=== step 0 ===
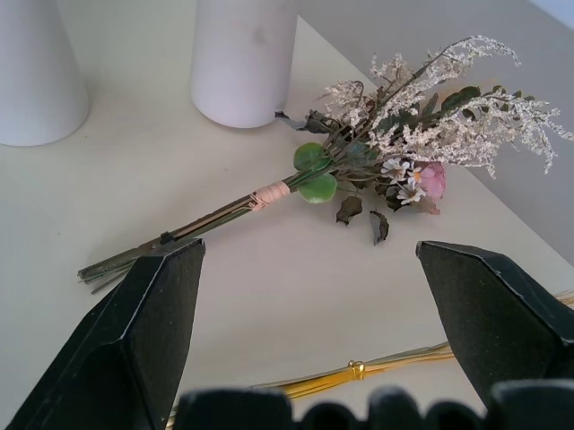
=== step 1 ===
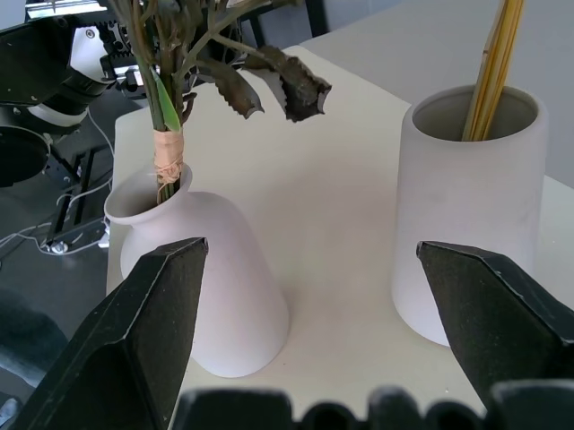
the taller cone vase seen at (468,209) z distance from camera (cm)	16.0
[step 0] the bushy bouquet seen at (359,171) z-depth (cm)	25.9
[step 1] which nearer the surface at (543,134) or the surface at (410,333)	surface at (543,134)
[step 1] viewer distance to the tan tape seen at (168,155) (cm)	16.3
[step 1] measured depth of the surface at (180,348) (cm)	8.0
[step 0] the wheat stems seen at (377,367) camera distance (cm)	21.6
